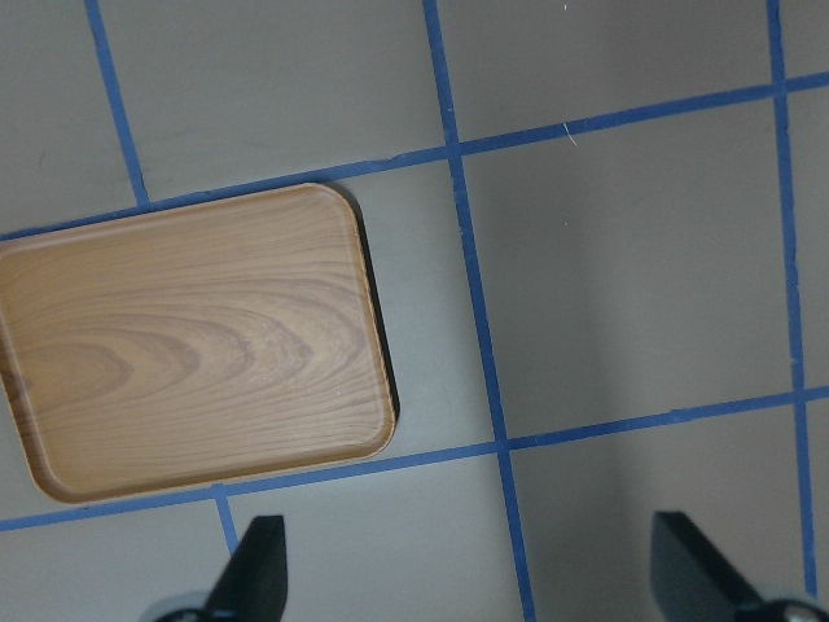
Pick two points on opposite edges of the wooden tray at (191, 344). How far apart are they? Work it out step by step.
Physical size ≈ 22.3 cm
Opposite edges: (164, 212), (213, 478)
Apparent size = sqrt((213 - 164)^2 + (478 - 212)^2) = 270 px
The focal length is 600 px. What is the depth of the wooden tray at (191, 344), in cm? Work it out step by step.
Depth = focal length * physical size / apparent size = 600 * 22.3 / 270 = 49.6 cm
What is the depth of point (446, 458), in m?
0.499
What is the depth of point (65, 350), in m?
0.486
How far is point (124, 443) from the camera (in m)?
0.501
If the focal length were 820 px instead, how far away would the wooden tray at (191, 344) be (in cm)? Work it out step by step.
Depth = focal length * physical size / apparent size = 820 * 22.3 / 270 = 67.7 cm
